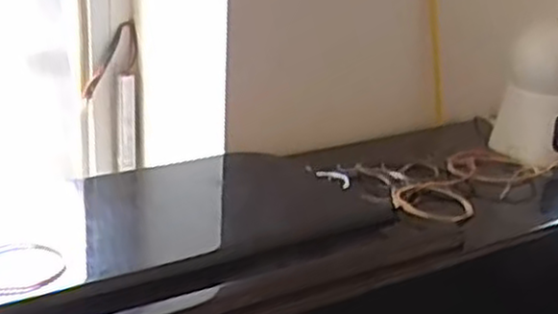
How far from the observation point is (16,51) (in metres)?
1.711

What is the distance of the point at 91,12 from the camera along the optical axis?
816 millimetres

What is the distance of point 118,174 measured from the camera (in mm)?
885

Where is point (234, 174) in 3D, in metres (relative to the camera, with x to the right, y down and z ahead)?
(-0.040, 0.016, 0.690)

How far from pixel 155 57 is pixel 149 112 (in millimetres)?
64

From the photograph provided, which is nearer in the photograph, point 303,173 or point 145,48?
point 303,173

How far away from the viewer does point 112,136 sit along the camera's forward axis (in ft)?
2.839

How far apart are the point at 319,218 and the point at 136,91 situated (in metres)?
0.317

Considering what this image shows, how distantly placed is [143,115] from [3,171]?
2.780 feet

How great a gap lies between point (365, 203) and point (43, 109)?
1266mm

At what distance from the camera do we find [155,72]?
2.726 ft

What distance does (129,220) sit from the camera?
900 millimetres

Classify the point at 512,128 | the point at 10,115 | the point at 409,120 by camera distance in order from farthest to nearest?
1. the point at 10,115
2. the point at 409,120
3. the point at 512,128

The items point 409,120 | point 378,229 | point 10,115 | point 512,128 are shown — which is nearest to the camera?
point 378,229

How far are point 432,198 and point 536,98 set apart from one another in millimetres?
144

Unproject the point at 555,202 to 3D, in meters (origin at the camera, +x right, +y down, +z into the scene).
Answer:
(0.268, 0.044, 0.764)

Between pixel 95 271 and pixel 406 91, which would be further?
pixel 95 271

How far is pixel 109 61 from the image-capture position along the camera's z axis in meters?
0.833

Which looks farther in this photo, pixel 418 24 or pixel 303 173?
pixel 418 24

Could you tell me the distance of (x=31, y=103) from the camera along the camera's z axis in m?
1.702

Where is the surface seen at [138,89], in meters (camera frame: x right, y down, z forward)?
(-0.155, -0.075, 0.844)

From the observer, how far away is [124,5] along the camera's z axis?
32.45 inches

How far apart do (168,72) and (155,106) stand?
4.5 cm
